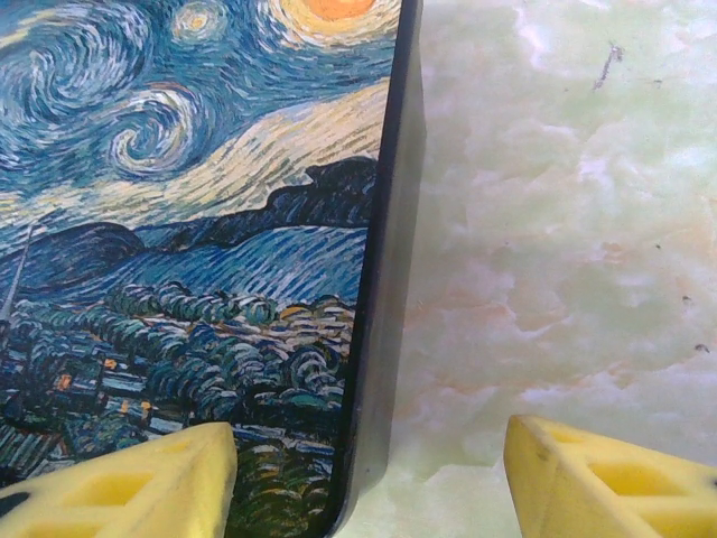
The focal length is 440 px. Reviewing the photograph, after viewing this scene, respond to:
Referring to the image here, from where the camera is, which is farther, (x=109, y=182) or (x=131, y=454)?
(x=109, y=182)

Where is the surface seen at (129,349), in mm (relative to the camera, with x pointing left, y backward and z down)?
(59, -109, 20)

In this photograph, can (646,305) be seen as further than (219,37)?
Yes

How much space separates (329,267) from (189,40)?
9.6cm

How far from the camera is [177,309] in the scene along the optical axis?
0.361 ft

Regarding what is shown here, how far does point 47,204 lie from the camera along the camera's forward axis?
0.427 ft

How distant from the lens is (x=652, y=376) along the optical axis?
0.161m

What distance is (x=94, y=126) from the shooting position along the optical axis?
137 millimetres

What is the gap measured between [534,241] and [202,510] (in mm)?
160

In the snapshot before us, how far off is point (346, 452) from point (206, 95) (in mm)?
110

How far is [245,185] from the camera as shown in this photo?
0.118 m

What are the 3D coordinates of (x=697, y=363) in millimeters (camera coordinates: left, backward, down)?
(-124, -160, 35)

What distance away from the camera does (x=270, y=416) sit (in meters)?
0.096

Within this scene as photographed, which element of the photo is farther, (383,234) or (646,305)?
(646,305)

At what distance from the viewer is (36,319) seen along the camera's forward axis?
117 millimetres

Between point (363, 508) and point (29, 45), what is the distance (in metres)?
0.211

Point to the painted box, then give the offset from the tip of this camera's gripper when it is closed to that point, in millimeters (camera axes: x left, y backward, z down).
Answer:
(168,224), offset (55, -26, -49)

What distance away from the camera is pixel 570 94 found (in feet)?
0.675
